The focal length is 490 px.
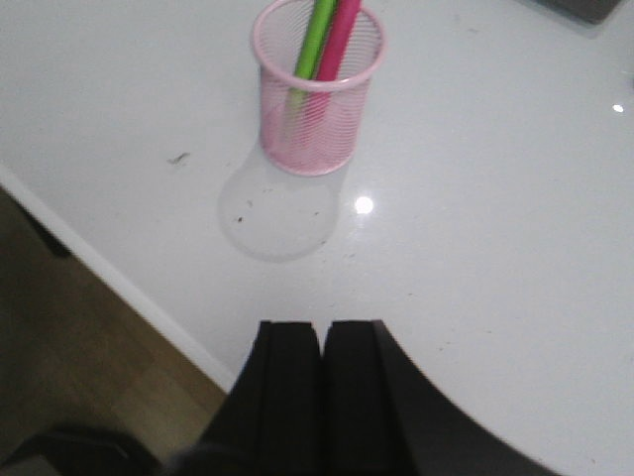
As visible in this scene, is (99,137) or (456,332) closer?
(456,332)

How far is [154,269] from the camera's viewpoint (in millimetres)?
343

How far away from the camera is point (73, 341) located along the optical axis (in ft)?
3.56

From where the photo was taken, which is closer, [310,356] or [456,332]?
[310,356]

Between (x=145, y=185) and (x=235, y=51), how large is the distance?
0.537 ft

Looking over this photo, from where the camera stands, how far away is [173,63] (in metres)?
0.44

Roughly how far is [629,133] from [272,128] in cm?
31.9

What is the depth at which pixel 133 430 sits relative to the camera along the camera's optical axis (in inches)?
39.59

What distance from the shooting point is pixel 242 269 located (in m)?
0.35

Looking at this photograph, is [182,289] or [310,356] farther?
[182,289]

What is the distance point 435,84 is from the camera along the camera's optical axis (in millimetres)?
450

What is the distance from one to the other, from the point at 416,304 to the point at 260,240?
0.398ft

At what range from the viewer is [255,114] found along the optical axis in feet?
1.37

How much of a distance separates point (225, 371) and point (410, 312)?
5.14 inches

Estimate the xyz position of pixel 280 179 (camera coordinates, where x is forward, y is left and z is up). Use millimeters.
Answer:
(387, 26, 37)

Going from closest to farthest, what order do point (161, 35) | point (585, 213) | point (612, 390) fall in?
point (612, 390) → point (585, 213) → point (161, 35)

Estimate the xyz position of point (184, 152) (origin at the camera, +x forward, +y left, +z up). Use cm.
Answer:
(39.4, 10.4, 6.0)

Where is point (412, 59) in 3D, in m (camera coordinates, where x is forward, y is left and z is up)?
(0.465, -0.094, 0.158)

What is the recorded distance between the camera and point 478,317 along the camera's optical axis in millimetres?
341

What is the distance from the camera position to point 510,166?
0.41 m

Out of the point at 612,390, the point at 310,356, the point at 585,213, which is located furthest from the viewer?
the point at 585,213

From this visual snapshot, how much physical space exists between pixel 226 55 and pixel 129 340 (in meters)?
0.83

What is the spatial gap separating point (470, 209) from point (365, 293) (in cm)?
11.3
